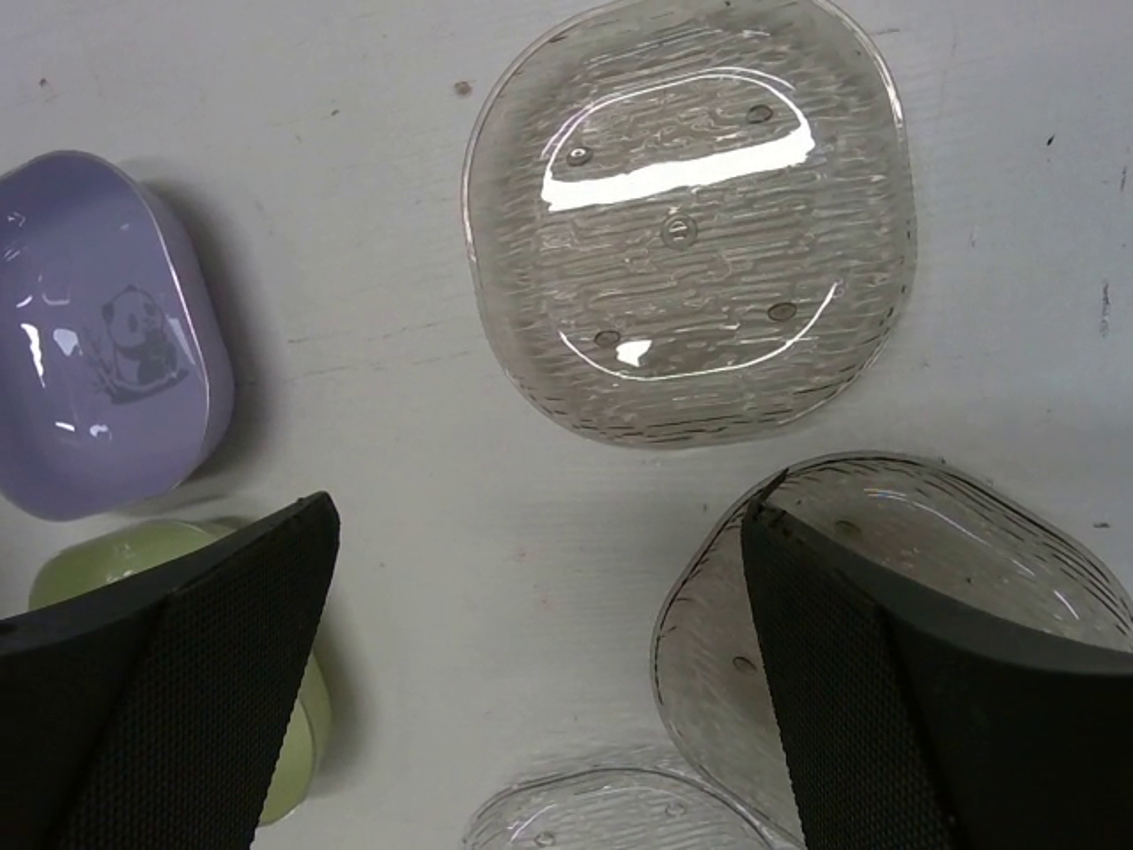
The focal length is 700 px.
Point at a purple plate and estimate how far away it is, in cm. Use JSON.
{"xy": [115, 370], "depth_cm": 32.4}
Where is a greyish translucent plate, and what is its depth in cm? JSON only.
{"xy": [691, 225], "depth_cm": 24.1}
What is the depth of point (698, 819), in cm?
28.0
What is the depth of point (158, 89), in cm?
29.4
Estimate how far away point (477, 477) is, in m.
0.282
